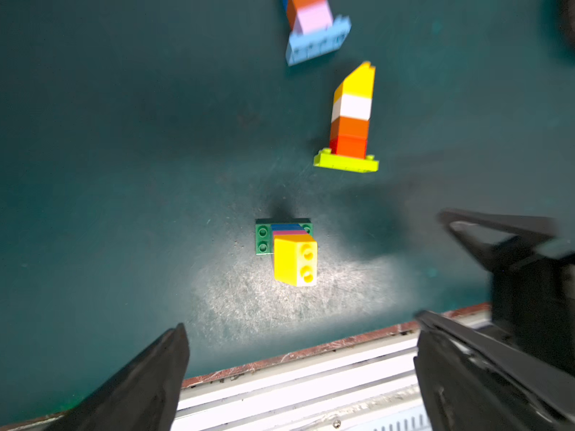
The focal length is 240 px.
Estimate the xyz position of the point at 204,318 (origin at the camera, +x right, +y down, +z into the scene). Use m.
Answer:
(-0.091, 0.107, 0.275)

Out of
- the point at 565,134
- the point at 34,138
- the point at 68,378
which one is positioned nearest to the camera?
the point at 34,138

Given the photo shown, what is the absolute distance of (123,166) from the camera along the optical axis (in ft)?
0.829

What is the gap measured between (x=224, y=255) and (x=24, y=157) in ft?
0.670

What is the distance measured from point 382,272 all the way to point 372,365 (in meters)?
0.113

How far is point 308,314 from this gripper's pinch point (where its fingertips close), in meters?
0.201

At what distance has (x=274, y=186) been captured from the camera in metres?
0.269

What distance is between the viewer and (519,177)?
30.0 cm

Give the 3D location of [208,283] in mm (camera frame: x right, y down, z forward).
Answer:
(-86, 69, 272)

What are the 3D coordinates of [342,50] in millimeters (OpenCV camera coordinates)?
(62, -173, 262)

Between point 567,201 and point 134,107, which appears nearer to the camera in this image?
point 134,107

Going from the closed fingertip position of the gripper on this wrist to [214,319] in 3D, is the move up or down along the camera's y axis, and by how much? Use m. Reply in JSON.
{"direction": "down", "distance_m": 0.060}

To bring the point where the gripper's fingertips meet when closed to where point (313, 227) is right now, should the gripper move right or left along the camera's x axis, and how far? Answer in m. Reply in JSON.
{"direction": "right", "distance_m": 0.024}

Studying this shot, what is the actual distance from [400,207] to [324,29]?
0.649 feet

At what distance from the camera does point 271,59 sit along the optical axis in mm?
256

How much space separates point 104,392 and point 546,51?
0.505m

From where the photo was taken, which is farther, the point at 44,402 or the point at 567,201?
the point at 567,201

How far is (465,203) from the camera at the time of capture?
0.295 m

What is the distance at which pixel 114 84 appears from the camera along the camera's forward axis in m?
0.245

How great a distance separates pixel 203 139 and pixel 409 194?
0.244 metres

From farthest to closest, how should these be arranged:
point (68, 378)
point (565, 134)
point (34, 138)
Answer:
point (565, 134) > point (68, 378) > point (34, 138)

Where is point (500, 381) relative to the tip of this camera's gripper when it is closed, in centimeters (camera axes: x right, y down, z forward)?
(13.8, 5.8, 6.1)

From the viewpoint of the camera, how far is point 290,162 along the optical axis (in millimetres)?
268

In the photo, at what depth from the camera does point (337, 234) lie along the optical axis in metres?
0.281

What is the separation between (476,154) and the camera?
0.954 ft

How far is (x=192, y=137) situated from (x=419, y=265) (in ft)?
0.986

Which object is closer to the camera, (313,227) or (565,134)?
(313,227)
